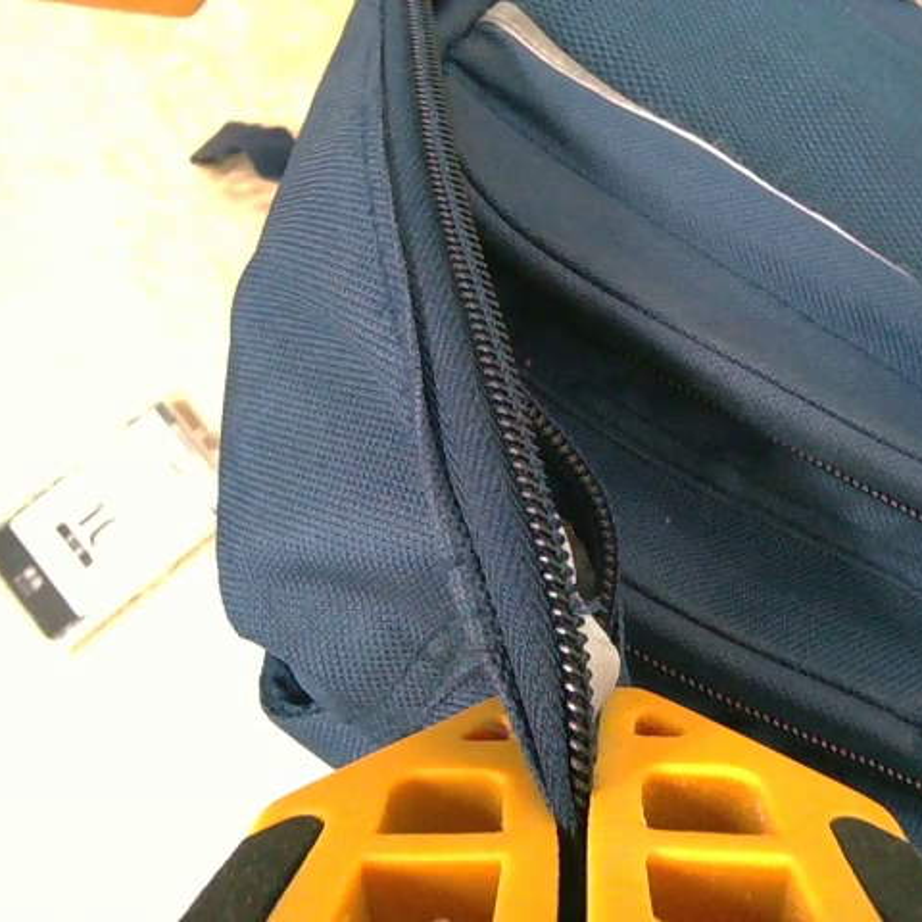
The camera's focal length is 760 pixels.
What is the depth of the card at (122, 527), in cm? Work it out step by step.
Real size ≈ 5.3 cm
Endpoints: (76, 469), (162, 577)
Size in pixels = sqrt((162 - 76)^2 + (577 - 469)^2) = 138 px
Distance = focal length * real size / size in pixels = 760 * 5.3 / 138 = 29.2 cm
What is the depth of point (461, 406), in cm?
8.0
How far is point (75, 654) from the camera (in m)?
0.282
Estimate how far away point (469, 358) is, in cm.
8.1
